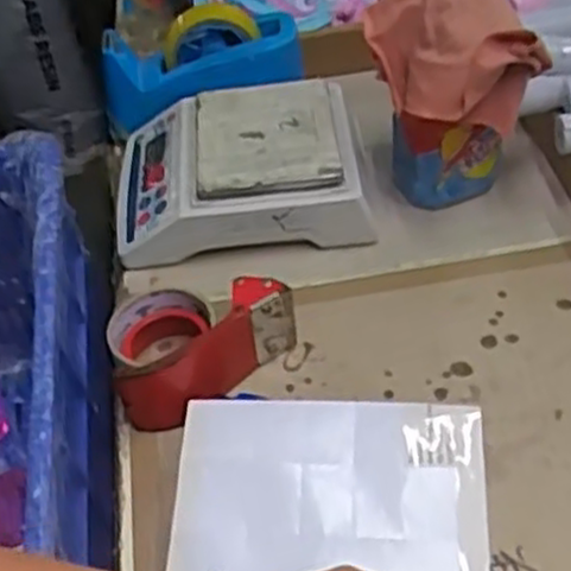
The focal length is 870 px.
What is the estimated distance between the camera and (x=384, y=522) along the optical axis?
578 mm

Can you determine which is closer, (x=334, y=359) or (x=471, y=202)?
(x=334, y=359)

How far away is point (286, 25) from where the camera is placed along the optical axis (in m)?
0.863

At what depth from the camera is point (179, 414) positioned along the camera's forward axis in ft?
2.164

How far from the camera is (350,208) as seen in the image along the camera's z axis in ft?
2.461

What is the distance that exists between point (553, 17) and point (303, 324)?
1.269ft

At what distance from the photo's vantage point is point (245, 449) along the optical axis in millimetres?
615

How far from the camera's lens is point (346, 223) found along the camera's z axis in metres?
0.762

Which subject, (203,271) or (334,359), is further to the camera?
(203,271)

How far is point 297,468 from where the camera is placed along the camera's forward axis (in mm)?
601

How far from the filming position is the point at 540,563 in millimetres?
574

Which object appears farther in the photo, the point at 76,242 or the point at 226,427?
the point at 76,242

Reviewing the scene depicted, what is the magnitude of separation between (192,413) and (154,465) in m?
0.048

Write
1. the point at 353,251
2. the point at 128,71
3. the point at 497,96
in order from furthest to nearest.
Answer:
the point at 128,71
the point at 353,251
the point at 497,96

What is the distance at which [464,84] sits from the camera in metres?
0.672

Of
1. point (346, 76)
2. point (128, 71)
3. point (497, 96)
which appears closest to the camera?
point (497, 96)

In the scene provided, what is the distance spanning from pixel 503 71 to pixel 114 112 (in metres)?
0.414

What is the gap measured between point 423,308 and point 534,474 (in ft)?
0.560

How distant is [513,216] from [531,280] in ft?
0.279

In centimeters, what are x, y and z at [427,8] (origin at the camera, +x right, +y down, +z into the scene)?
(10.9, -21.1, 66.3)

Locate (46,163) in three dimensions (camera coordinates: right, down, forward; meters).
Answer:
(-0.204, -0.105, 0.747)

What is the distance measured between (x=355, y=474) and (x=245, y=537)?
8.5cm

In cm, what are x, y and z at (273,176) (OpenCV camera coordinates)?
(-1.0, -9.3, 74.1)
